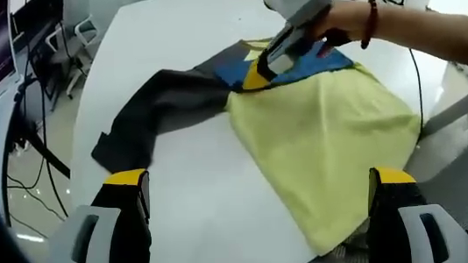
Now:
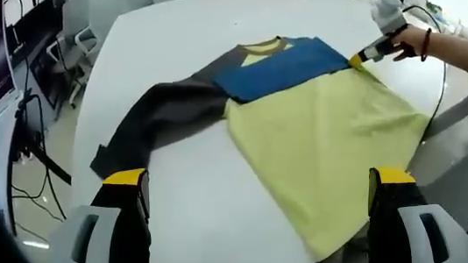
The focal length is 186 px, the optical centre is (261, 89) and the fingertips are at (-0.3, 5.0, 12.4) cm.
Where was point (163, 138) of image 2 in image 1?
[166, 124]
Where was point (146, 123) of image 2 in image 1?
[151, 106]
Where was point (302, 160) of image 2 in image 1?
[304, 155]
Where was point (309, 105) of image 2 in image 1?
[310, 101]
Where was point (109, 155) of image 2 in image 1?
[111, 142]
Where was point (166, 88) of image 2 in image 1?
[170, 75]
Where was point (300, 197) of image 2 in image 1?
[301, 192]
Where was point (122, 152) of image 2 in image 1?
[124, 137]
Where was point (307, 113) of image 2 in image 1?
[308, 109]
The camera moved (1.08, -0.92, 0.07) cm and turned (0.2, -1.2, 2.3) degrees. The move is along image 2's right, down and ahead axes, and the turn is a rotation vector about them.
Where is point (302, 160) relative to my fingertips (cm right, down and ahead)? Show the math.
Match in image 1: (304, 155)
Lens distortion: small
With the camera's turn undone = (304, 155) rotated by (-0.2, 1.2, -2.3) degrees = (311, 154)
Disparity in x = 311 - 302 = 9 px, too small to triangulate
Estimated depth ≈ 23.6 cm
Right of the camera ≈ 5.7 cm
Down from the camera ≈ 9.7 cm
Offset = (right, down, depth) - fingertips = (5.7, 9.7, 23.6) - (-0.3, 5.0, 12.4) = (6.0, 4.7, 11.2) cm
Would the fingertips close on that exact spot? no
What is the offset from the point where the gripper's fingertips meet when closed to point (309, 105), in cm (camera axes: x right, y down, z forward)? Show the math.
Match in image 1: (310, 101)
Lens distortion: small
With the camera's turn undone = (310, 101) rotated by (-0.2, 1.2, -2.3) degrees = (315, 100)
Disparity in x = 315 - 309 = 6 px, too small to triangulate
Estimated depth ≈ 31.3 cm
Right of the camera ≈ 8.4 cm
Down from the camera ≈ 2.8 cm
Offset = (right, down, depth) - fingertips = (8.4, 2.8, 31.3) - (-0.3, 5.0, 12.4) = (8.7, -2.2, 18.9) cm
Would the fingertips close on that exact spot? no
